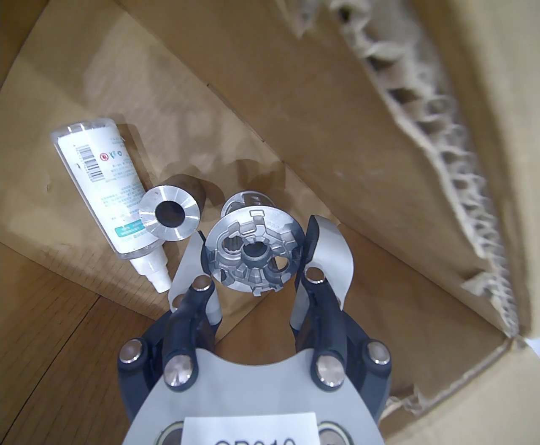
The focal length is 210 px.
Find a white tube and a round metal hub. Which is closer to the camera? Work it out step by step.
White tube: at (105, 178), depth ≈ 12.8 cm
Round metal hub: at (253, 257), depth ≈ 10.5 cm
Depths: 10.5 < 12.8
Closer to the camera: round metal hub
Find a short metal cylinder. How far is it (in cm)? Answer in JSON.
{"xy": [169, 213], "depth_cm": 13.9}
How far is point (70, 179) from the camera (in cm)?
15.4
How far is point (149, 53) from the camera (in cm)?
13.4
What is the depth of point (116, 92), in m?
0.14
